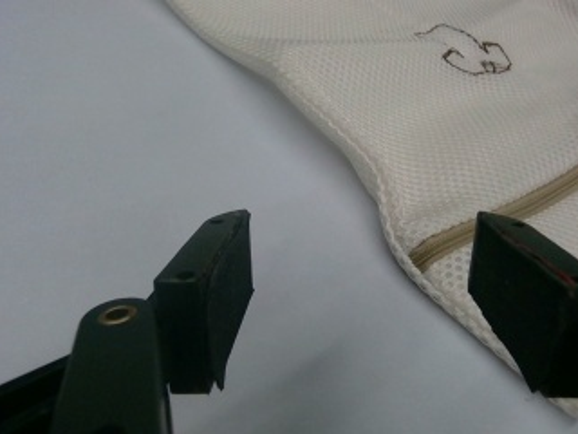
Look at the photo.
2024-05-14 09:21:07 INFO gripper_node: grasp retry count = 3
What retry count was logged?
3 retries
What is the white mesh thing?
It looks like a zippered mesh laundry bag.
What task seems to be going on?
The gripper seems to be reaching toward the item on the white surface, perhaps to handle it.
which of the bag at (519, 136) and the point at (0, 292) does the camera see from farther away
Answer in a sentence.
Between the bag at (519, 136) and the point at (0, 292), the more distant from the lens is the bag at (519, 136).
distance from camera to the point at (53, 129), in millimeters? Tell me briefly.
The point at (53, 129) sits 200 mm from the camera.
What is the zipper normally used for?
Opening and closing something
